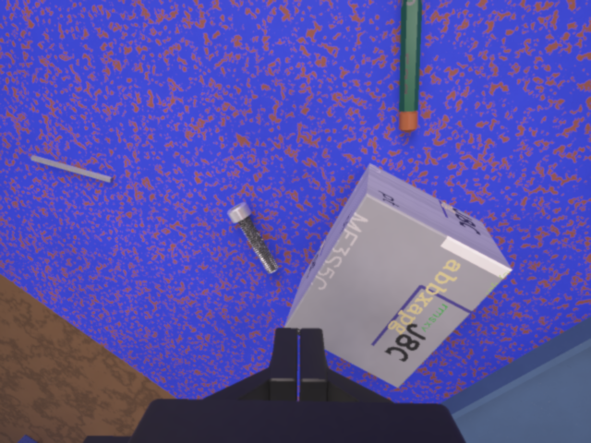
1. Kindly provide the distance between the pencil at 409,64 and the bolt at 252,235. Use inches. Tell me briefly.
I'd say 4.6 in.
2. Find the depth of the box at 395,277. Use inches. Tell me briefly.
About 5.8 in.
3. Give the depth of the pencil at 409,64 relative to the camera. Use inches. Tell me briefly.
Looks like 5.9 in.
